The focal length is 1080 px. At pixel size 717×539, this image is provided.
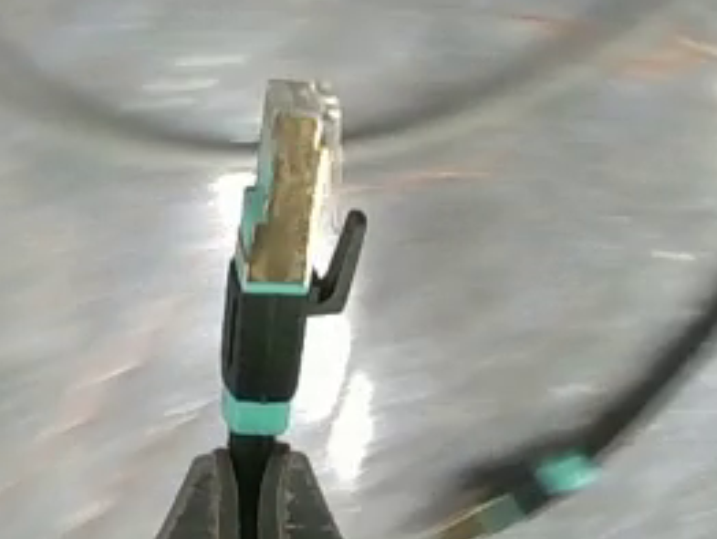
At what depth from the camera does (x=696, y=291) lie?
0.858ft

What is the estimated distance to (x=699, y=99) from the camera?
0.828 ft

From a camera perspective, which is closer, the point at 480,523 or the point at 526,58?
the point at 526,58

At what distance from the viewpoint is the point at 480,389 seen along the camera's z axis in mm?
271

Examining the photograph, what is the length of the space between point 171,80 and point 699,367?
0.145 m

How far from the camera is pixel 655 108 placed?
0.831 ft

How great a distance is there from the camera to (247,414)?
0.132 meters

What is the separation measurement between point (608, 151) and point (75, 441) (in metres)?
0.155

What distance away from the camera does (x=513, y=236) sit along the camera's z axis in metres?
0.262

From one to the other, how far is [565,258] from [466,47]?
5.5cm

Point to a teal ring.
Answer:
(565, 474)

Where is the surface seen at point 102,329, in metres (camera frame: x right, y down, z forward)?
(-0.067, 0.016, 0.275)

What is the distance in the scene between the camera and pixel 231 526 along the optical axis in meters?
0.111

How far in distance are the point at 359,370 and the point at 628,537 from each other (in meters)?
0.081

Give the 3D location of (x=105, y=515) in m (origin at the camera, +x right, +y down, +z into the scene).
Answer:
(-0.070, 0.068, 0.286)

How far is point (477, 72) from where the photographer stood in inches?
10.01

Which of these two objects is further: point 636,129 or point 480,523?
point 480,523
